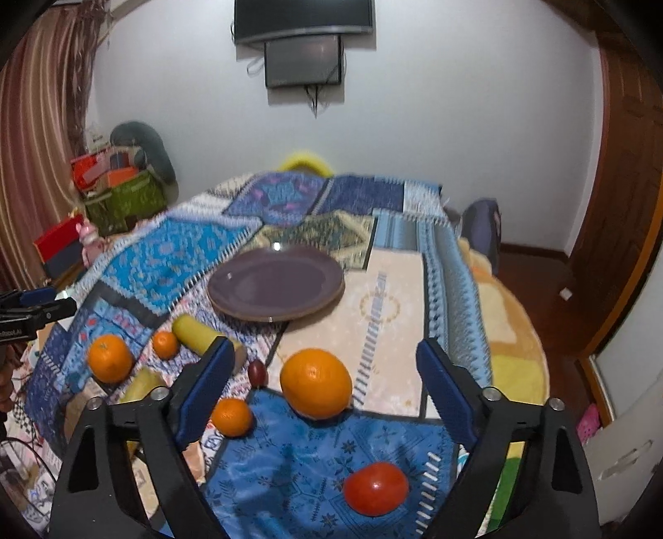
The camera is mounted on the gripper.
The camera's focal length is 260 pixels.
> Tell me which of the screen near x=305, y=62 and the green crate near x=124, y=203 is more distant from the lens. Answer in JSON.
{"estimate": "green crate"}
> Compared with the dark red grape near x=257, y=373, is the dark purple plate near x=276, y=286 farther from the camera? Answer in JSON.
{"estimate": true}
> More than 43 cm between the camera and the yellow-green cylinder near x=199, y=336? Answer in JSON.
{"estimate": false}
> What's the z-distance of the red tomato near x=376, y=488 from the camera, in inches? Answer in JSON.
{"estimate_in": 5.2}
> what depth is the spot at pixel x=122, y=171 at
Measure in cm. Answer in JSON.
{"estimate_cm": 109.3}
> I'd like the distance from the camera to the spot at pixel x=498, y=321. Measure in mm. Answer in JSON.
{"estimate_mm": 301}
